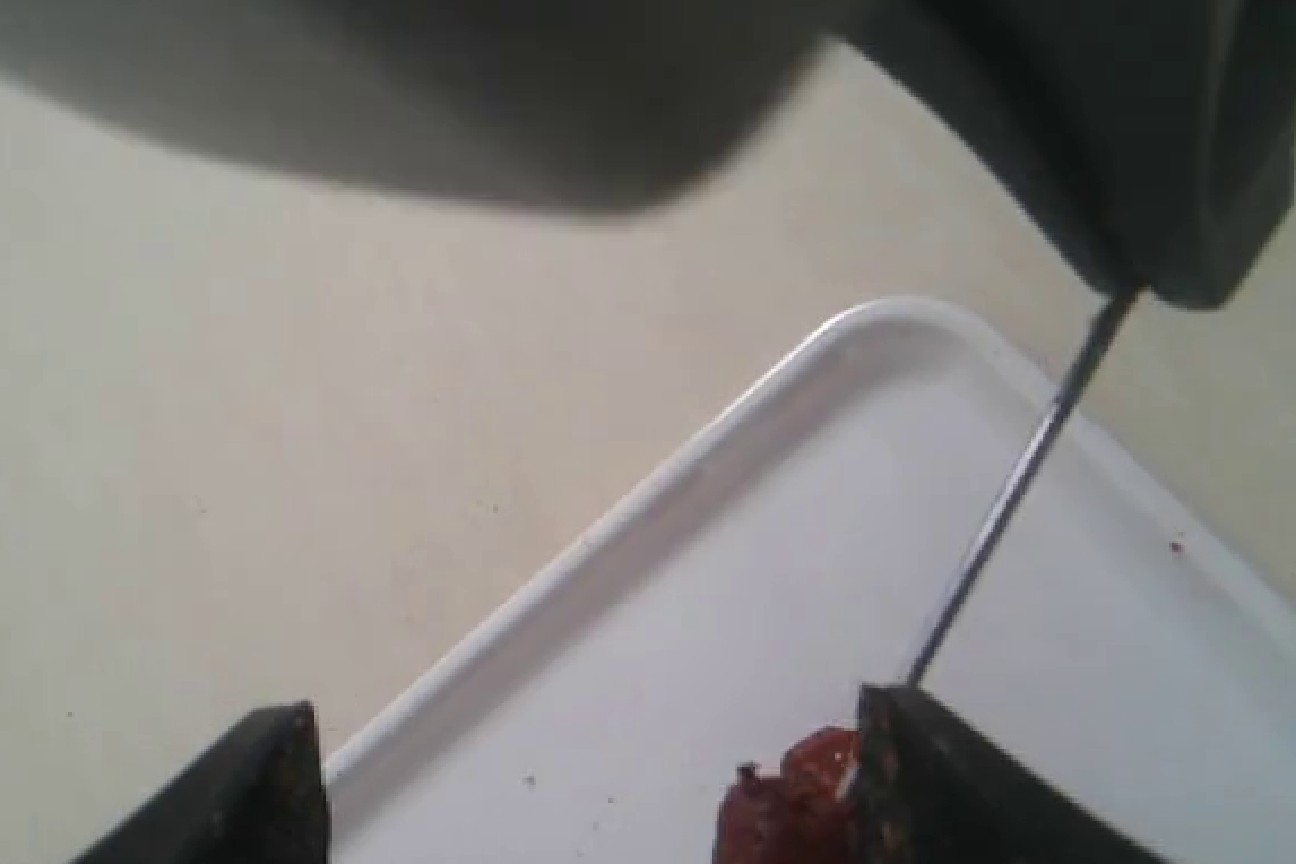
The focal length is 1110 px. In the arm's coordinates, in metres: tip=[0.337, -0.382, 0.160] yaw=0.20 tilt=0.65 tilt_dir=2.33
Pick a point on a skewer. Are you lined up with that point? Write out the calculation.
Skewer: at (1032, 458)
Spot straight below the gripper: (826, 730)
Error right in the picture ≈ 0.049 m
Error up in the picture ≈ 0.066 m
Picture right, in the arm's axes = (cos(yaw), sin(yaw)) = (cos(0.20), sin(0.20)) = (0.980, 0.199)
Picture up, in the arm's axes = (-sin(yaw), cos(yaw)) = (-0.199, 0.980)
Move = error right * picture right + error up * picture up = 0.049 * (0.980, 0.199) + 0.066 * (-0.199, 0.980) = (0.035, 0.074) m
Target = tip + move = (0.337, -0.382) + (0.035, 0.074) = (0.372, -0.308) m
Distance to move = sqrt(0.035^2 + 0.074^2) = 0.082 m
Lined up (within 0.02 m)? 0.082 >= 0.02, so no
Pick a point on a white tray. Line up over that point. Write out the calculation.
White tray: at (530, 801)
Spot straight below the gripper: (826, 730)
Error right in the picture ≈ -0.084 m
Error up in the picture ≈ -0.022 m
Picture right, in the arm's axes = (cos(yaw), sin(yaw)) = (cos(0.20), sin(0.20)) = (0.980, 0.199)
Picture up, in the arm's axes = (-sin(yaw), cos(yaw)) = (-0.199, 0.980)
Move = error right * picture right + error up * picture up = -0.084 * (0.980, 0.199) + (-0.022) * (-0.199, 0.980) = (-0.078, -0.038) m
Target = tip + move = (0.337, -0.382) + (-0.078, -0.038) = (0.259, -0.420) m
Distance to move = sqrt((-0.078)^2 + (-0.038)^2) = 0.087 m
Lined up before the move (within 0.02 m)? 0.087 >= 0.02, so no
